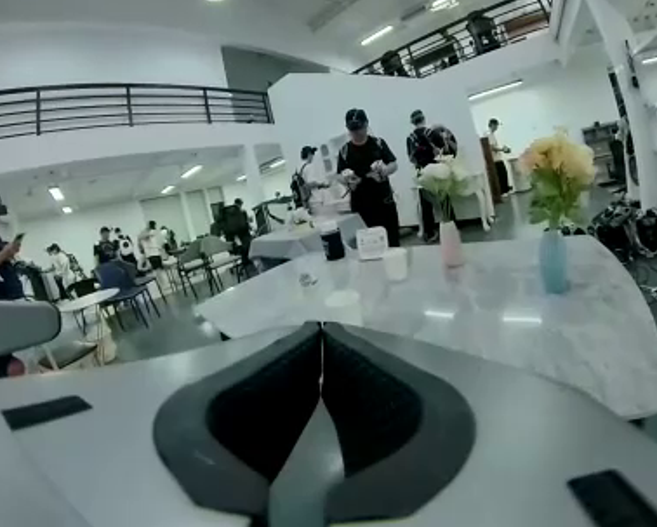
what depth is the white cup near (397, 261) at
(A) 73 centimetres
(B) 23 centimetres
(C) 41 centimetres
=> A
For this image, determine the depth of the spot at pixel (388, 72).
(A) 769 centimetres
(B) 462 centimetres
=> B
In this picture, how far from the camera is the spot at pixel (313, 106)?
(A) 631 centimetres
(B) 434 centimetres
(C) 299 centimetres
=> B
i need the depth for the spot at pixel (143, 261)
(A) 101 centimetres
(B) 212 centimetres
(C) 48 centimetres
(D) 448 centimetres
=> D
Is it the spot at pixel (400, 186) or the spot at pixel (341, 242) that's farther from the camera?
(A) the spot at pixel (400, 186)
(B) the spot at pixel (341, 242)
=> A
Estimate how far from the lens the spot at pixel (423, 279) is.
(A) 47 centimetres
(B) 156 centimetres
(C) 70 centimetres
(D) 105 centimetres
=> C
